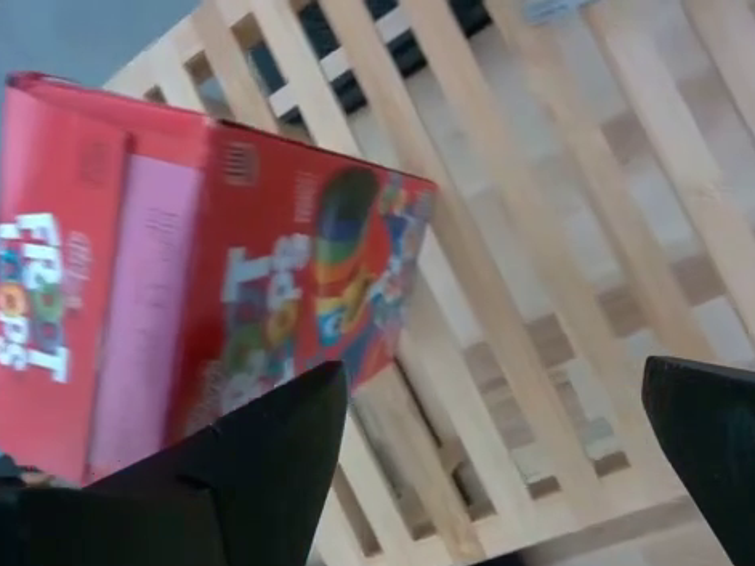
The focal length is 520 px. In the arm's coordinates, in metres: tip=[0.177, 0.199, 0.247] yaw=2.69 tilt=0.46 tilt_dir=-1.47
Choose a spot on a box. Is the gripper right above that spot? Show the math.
Box: at (207, 242)
Going straight down, the gripper lands at: (532, 356)
Gap right in the picture ≈ -0.043 m
Gap up in the picture ≈ 0.027 m
Picture right, in the arm's axes = (cos(yaw), sin(yaw)) = (cos(2.69), sin(2.69)) = (-0.900, 0.436)
Picture up, in the arm's axes = (-sin(yaw), cos(yaw)) = (-0.436, -0.900)
Move = gap right * picture right + gap up * picture up = -0.043 * (-0.900, 0.436) + 0.027 * (-0.436, -0.900) = (0.027, -0.043) m
Goal = tip + move = (0.177, 0.199) + (0.027, -0.043) = (0.204, 0.156) m
Length of the move = sqrt(0.027^2 + (-0.043)^2) = 0.051 m
Lined up (within 0.02 m)? 0.051 >= 0.02, so no
